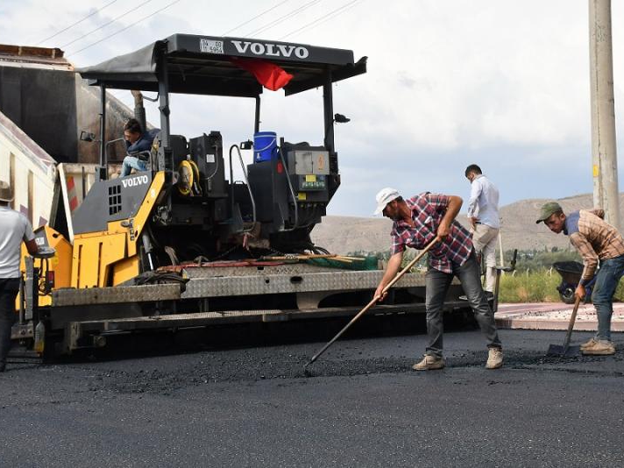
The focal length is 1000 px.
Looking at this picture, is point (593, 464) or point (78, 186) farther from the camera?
point (78, 186)

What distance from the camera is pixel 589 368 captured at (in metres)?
6.85

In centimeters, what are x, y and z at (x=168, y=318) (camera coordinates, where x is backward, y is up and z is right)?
(-827, -70, -118)

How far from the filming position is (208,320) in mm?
8446

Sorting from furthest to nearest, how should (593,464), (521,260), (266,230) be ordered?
(521,260) → (266,230) → (593,464)

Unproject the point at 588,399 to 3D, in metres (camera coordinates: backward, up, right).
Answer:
(-5.52, -0.91, 1.52)

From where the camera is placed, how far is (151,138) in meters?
9.17

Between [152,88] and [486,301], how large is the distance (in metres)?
3.88

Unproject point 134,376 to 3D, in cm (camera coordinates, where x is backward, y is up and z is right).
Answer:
(-714, -101, -126)

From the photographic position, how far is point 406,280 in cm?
962

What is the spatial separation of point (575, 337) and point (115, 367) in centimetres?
410

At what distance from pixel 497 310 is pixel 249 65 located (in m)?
4.49

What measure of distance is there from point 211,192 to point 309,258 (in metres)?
1.15

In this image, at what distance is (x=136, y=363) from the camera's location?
803 centimetres

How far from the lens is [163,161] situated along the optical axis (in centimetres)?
865

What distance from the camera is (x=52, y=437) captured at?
4919 mm

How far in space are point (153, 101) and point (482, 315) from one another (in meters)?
3.66

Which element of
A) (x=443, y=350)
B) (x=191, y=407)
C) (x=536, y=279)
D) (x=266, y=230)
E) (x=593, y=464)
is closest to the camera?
(x=593, y=464)

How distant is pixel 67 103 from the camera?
39.0 feet

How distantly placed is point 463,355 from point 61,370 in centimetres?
314

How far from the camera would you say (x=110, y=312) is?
8.29 metres

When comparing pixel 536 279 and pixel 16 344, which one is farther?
pixel 536 279

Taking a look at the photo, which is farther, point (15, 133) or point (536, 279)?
point (536, 279)
